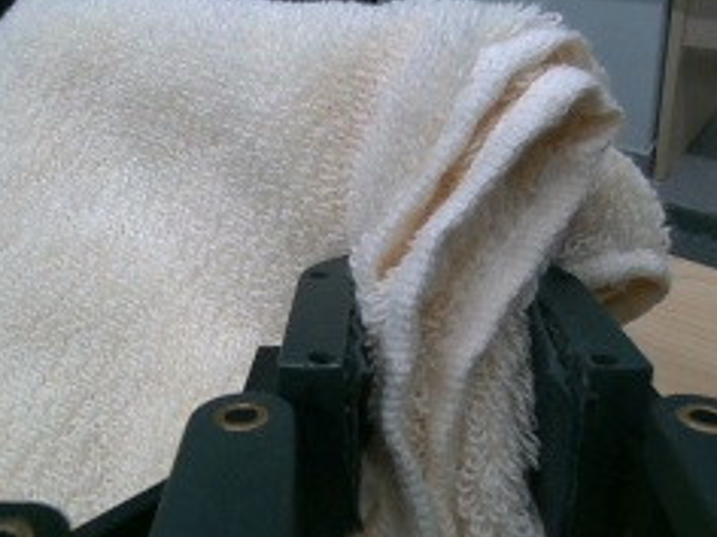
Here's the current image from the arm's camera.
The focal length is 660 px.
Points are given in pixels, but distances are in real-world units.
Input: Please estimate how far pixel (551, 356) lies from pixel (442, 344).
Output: It comes to 14 millimetres.
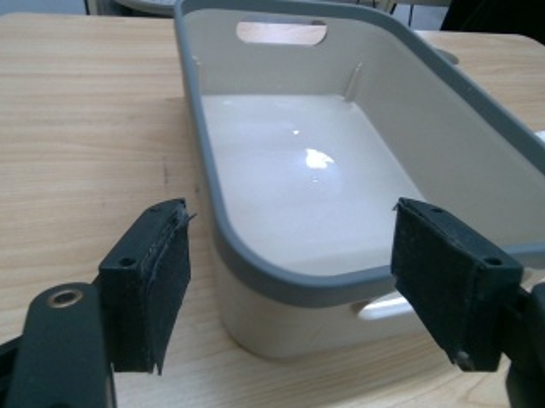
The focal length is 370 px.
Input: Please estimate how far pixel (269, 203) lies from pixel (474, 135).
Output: It comes to 145 millimetres.
